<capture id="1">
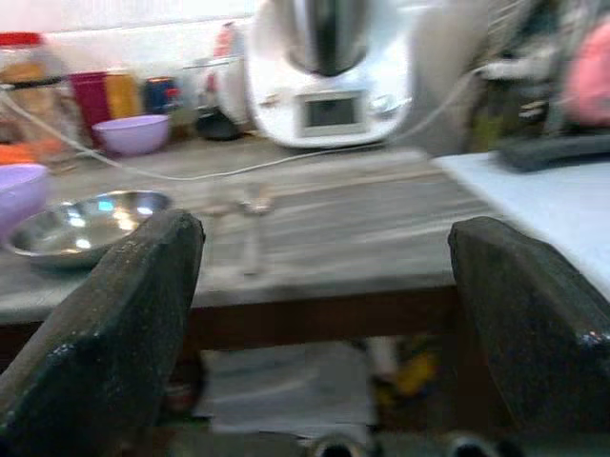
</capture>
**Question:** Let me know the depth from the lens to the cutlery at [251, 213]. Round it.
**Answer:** 47 cm

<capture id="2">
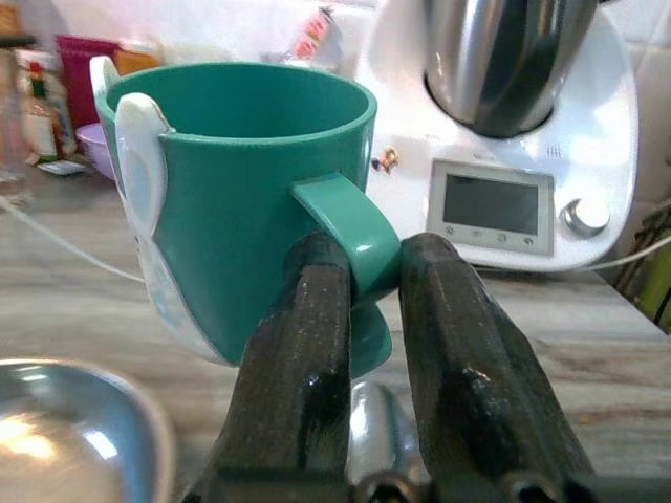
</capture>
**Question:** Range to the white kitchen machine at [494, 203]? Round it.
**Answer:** 43 cm

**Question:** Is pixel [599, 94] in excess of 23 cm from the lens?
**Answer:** yes

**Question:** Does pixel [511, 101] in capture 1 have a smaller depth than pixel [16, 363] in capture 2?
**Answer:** no

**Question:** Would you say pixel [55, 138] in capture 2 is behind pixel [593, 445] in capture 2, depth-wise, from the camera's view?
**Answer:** yes

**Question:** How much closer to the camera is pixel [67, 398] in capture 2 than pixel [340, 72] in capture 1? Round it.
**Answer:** 52 cm

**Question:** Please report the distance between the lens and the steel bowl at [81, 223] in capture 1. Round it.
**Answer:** 45 cm

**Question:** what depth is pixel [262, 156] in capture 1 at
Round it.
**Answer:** 73 cm

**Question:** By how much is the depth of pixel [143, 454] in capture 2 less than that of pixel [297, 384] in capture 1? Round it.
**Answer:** 67 cm

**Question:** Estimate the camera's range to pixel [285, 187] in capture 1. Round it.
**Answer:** 55 cm

